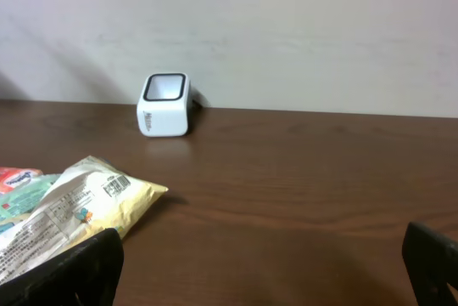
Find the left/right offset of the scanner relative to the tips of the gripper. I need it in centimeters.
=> left by 16.5
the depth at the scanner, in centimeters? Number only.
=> 47.6
